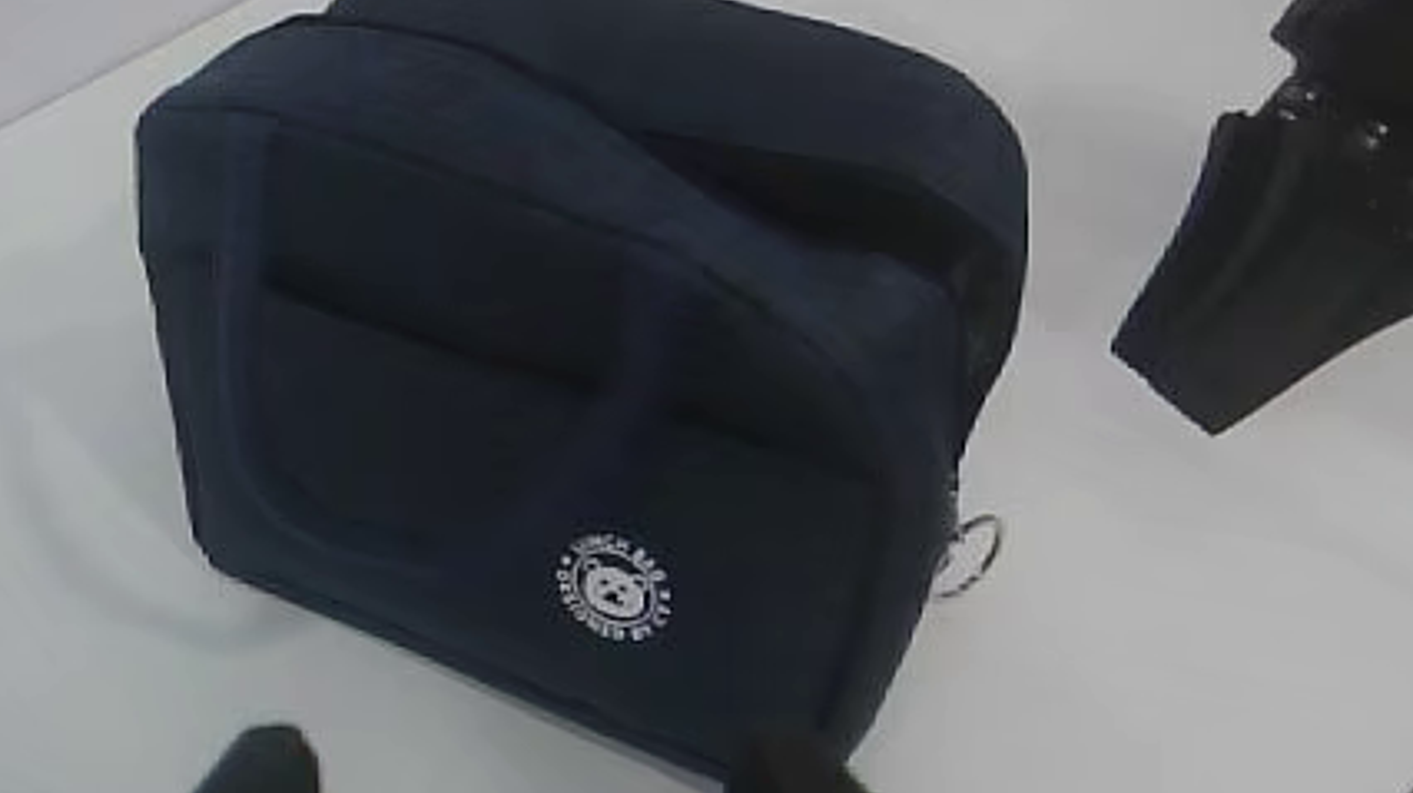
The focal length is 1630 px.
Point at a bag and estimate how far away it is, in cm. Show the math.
Location: (562, 330)
Edge pixels: (139, 200), (961, 461)
Size in the image = sqrt((961 - 139)**2 + (461 - 200)**2) = 862 px
Real size ~ 21.5 cm
Depth = focal length * real size / size in the image = 1630 * 21.5 / 862 = 40.7 cm
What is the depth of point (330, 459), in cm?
44.5
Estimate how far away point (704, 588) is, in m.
0.41
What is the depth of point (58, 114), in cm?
70.3
